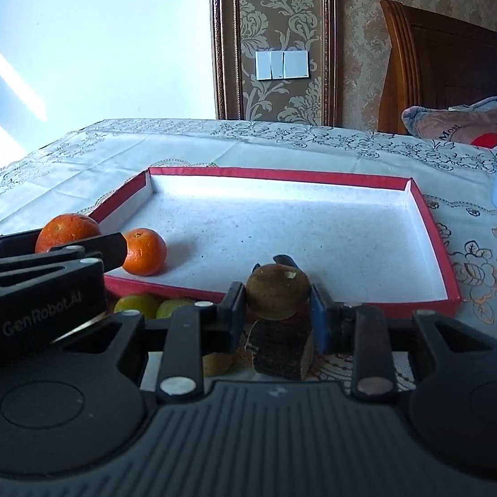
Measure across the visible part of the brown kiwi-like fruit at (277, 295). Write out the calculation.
Physical size ≈ 2.4 cm
Edge pixels: (277, 263), (277, 320)
Apparent size = 320 − 263 = 57 px
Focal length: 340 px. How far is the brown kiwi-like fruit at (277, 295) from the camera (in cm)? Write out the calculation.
Depth = focal length × physical size / apparent size = 340 × 2.4 / 57 = 14.3 cm
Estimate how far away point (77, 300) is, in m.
0.093
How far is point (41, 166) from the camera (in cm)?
53.1
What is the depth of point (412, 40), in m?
1.064
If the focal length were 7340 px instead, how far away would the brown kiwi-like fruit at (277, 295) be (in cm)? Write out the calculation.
Depth = focal length × physical size / apparent size = 7340 × 2.4 / 57 = 309.1 cm
